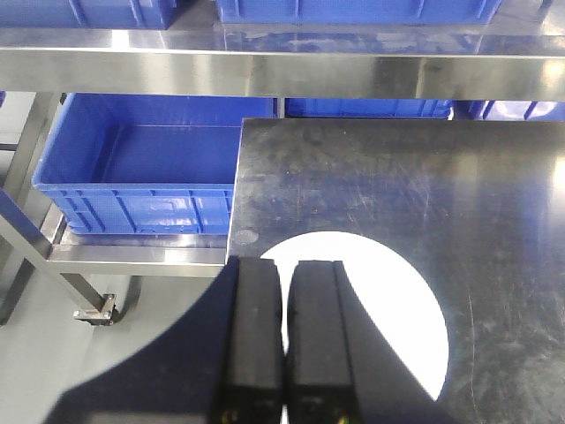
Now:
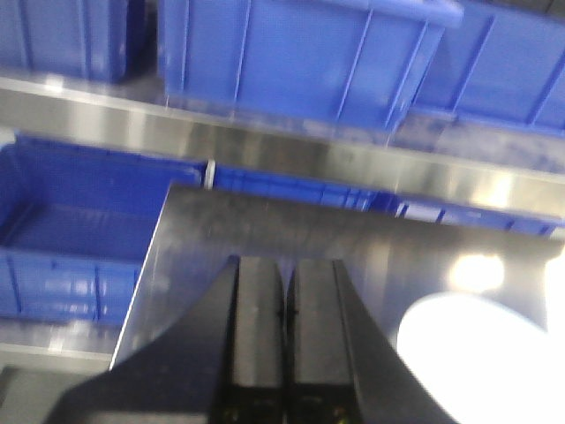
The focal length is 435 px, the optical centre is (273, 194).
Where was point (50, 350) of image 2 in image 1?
[166, 263]
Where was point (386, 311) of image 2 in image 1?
[478, 240]
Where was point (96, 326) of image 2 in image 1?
[201, 237]
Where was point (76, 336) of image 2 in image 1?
[186, 247]
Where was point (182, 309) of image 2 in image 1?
hidden
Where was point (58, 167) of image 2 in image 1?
hidden
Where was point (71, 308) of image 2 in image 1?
[177, 223]
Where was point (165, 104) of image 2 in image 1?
[223, 42]
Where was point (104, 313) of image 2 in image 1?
[206, 225]
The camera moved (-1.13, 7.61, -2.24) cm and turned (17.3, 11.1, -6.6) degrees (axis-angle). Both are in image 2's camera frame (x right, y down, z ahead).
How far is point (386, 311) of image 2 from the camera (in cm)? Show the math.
Same point in image 1: (478, 240)
Lens distortion: small
Without the rotation = (478, 240) rotated by (-17.3, -11.1, 6.6) degrees = (381, 393)
Parallax in y = 393 − 311 = 82 px
Pixels from centre = 393 − 194 = 199 px
Depth = (focal length × move down − pixels from centre × move ahead) ÷ parallax = (435 × 7.61 − 199 × (-2.24)) ÷ 82 = (3310.35 − (-445.76)) ÷ 82 = 3756.11 ÷ 82 = 45.8 cm
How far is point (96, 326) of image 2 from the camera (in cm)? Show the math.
Same point in image 1: (201, 237)
Lens distortion: small
Without the rotation = (201, 237) rotated by (-17.3, -11.1, 6.6) degrees = (87, 370)
Parallax in y = 370 − 326 = 44 px
Pixels from centre = 370 − 194 = 176 px
Depth = (focal length × move down − pixels from centre × move ahead) ÷ parallax = (435 × 7.61 − 176 × (-2.24)) ÷ 44 = (3310.35 − (-394.24)) ÷ 44 = 3704.59 ÷ 44 = 84.2 cm
